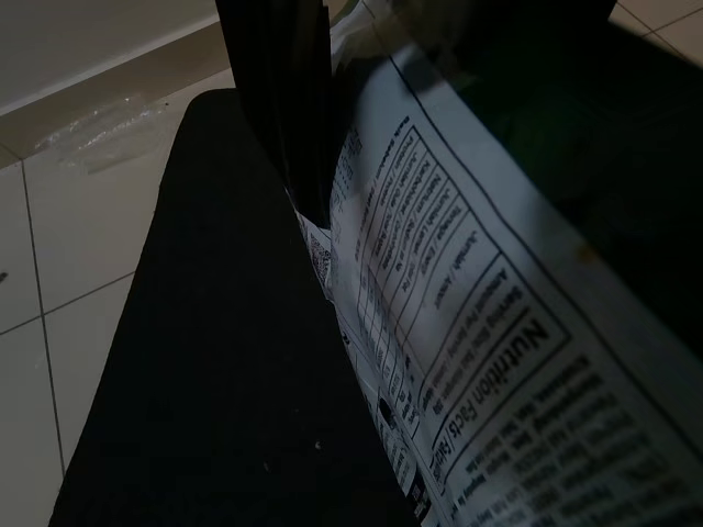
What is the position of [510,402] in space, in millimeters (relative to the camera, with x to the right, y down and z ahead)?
(25, 23, 70)

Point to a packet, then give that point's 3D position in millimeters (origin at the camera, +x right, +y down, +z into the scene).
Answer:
(472, 361), at (19, 16, 70)

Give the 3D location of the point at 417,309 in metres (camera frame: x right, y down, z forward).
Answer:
(0.010, 0.008, 0.071)

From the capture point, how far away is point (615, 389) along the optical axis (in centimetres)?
5.8

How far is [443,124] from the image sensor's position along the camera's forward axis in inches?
2.49

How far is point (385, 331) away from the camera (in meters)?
0.082

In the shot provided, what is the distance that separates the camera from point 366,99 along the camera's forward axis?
0.073m

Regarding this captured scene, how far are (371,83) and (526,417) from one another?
0.058 metres

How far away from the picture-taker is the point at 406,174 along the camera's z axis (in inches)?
2.65

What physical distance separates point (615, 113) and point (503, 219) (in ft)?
0.065

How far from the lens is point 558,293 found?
0.063 metres

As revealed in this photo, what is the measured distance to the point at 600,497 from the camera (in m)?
0.060

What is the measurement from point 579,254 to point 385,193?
0.030 m

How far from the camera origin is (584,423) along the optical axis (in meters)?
0.061
